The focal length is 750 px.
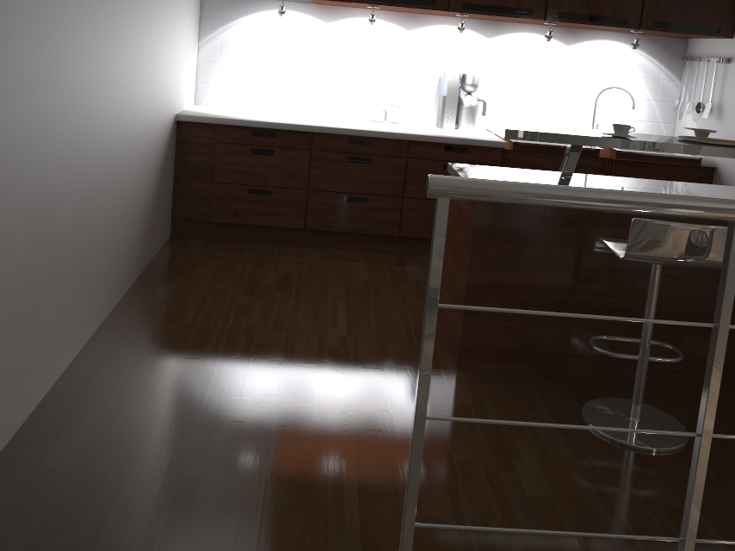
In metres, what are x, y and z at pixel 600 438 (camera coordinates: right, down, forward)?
(0.85, 0.58, 2.92)

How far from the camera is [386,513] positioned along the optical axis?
2372 millimetres

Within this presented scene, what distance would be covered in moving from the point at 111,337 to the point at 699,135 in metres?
2.63

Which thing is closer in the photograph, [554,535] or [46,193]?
[554,535]

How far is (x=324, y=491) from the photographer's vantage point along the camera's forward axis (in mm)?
2445

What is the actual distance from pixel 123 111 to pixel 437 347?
5.91ft

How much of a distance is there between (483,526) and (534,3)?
10.9 ft

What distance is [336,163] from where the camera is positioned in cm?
477

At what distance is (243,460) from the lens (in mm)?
2557

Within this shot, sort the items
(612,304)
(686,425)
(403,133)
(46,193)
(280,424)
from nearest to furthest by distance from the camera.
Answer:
(46,193)
(280,424)
(686,425)
(612,304)
(403,133)

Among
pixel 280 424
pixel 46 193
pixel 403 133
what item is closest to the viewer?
pixel 46 193

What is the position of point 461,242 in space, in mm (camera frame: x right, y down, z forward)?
(422, -151, 3409)

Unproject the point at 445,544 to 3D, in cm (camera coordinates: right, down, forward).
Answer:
(22, 73, 227)

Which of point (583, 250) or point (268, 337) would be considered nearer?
point (583, 250)

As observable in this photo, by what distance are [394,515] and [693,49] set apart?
426 cm

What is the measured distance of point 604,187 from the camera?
11.4ft

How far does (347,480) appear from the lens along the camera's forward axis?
8.23 feet

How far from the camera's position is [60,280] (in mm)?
2809

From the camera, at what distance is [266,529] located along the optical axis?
225 cm

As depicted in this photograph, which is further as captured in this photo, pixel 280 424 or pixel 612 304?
pixel 612 304

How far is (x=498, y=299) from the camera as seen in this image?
3297mm

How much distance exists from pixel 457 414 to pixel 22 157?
5.88 feet

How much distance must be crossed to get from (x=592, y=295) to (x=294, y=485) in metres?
1.56
